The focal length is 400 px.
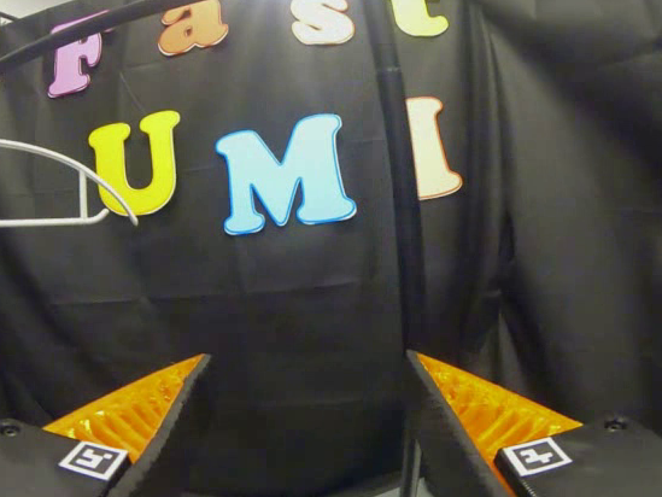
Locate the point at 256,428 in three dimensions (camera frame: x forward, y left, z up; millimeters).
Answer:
(992, 203, -599)

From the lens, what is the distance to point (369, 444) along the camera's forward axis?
1066 mm

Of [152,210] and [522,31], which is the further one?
[152,210]

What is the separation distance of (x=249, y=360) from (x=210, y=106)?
80.1cm

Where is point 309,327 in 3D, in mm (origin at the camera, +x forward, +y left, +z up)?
(1006, 55, -240)

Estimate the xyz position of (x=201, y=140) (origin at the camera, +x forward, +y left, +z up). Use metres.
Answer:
(0.971, 0.353, 0.329)

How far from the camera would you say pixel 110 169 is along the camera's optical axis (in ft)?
3.180

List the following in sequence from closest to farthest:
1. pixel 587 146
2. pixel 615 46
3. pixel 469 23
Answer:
pixel 615 46 < pixel 587 146 < pixel 469 23

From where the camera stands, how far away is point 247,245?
1.001 metres

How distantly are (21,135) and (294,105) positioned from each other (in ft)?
3.048

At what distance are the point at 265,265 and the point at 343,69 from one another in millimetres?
644

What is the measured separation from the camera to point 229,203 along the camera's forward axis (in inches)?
39.07

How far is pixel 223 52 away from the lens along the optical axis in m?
0.942

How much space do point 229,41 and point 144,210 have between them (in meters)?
0.611

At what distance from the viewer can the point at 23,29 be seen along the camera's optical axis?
2.684 feet

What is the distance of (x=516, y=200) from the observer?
0.872m

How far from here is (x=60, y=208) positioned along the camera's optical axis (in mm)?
965

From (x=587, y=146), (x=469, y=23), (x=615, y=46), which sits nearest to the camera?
(x=615, y=46)

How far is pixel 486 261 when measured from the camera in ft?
3.073

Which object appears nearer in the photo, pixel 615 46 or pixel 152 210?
pixel 615 46

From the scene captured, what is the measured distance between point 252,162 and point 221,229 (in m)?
0.222

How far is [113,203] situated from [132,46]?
0.560m
